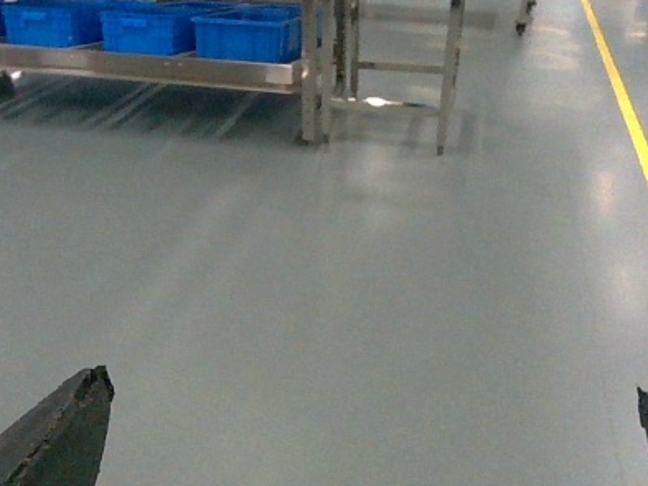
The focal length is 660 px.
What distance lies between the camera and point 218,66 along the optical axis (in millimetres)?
2464

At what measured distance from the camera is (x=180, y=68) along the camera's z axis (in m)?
2.505

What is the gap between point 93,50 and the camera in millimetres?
2583

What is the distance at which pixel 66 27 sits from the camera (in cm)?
261.5

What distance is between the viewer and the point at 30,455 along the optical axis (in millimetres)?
77
